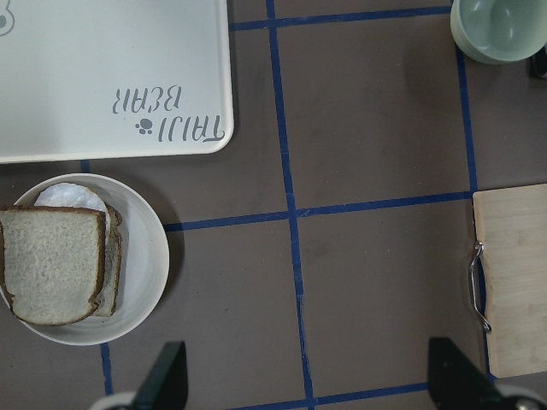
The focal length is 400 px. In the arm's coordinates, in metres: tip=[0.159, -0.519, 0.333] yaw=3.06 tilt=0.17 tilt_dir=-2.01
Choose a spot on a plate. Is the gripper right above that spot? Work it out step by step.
Plate: at (147, 257)
Spot straight below the gripper: (270, 265)
Offset right in the picture: about -0.149 m
Offset up in the picture: about 0.014 m
Picture right, in the arm's axes = (cos(yaw), sin(yaw)) = (cos(3.06), sin(3.06)) = (-0.997, 0.082)
Picture up, in the arm's axes = (-sin(yaw), cos(yaw)) = (-0.082, -0.997)
Move = offset right * picture right + offset up * picture up = -0.149 * (-0.997, 0.082) + 0.014 * (-0.082, -0.997) = (0.147, -0.026) m
Goal = tip + move = (0.159, -0.519) + (0.147, -0.026) = (0.306, -0.545) m
Distance to move = sqrt(0.147^2 + (-0.026)^2) = 0.149 m
Lined up (within 0.02 m)? 0.149 >= 0.02, so no
